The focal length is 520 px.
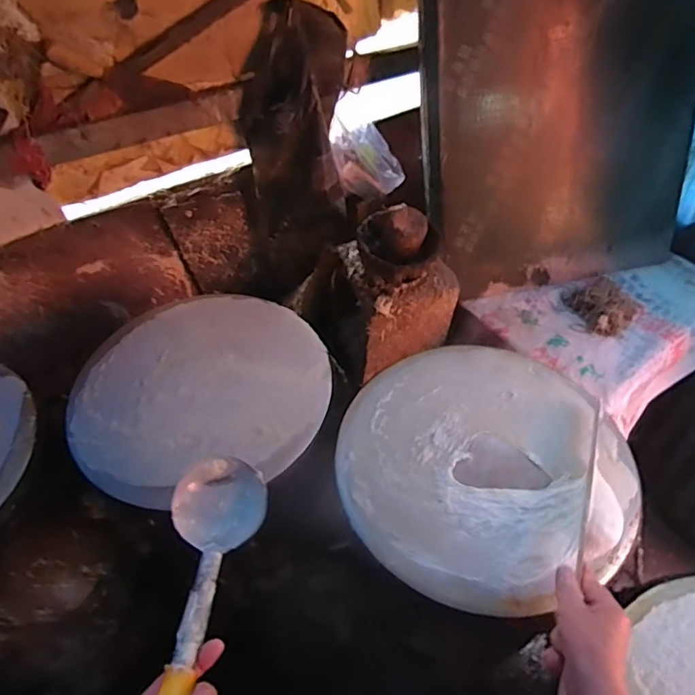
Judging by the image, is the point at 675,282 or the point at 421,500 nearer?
the point at 421,500

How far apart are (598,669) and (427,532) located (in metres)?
0.221

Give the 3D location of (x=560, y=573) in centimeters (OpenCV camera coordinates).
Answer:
(21.7, 23.1, 53.1)

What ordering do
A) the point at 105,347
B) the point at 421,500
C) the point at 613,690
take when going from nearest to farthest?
the point at 613,690, the point at 421,500, the point at 105,347

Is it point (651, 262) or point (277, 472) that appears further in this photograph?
point (651, 262)

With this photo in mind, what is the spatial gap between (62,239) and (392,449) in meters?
0.714

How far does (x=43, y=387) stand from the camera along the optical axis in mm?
1071

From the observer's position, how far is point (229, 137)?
0.932 m

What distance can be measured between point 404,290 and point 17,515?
68.3 centimetres

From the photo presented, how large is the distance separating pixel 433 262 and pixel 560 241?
0.273 meters

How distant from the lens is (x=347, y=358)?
1110 millimetres

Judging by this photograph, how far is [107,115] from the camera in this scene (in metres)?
0.814

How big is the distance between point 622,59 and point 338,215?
1.842ft

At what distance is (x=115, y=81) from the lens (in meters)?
0.783

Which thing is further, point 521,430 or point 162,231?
point 162,231

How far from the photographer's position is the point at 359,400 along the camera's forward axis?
2.484 ft

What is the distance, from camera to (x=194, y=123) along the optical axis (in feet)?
2.873

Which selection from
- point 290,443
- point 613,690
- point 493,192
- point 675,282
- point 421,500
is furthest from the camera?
point 675,282

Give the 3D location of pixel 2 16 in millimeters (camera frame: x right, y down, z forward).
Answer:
(-418, -401, 631)

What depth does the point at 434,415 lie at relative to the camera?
0.713 meters

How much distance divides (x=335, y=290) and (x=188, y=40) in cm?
49.5

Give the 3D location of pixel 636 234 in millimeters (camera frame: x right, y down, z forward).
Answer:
(592, -230, 1065)

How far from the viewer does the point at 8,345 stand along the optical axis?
101.9cm
